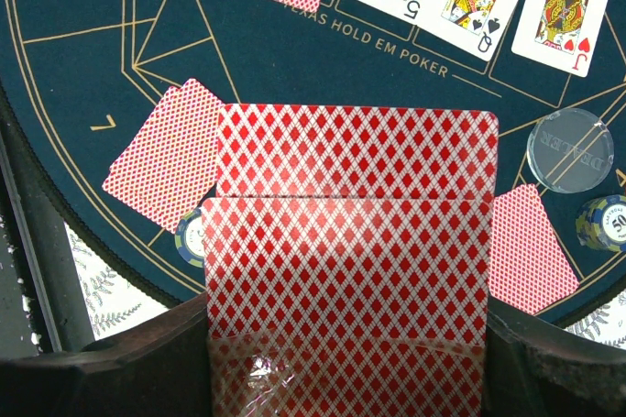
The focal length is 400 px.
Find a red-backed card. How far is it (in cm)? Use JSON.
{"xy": [298, 150], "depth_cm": 8.8}
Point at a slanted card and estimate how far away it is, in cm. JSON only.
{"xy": [557, 34], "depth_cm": 30.3}
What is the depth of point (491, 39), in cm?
30.0
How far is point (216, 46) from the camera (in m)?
0.286
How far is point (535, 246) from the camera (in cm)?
29.5
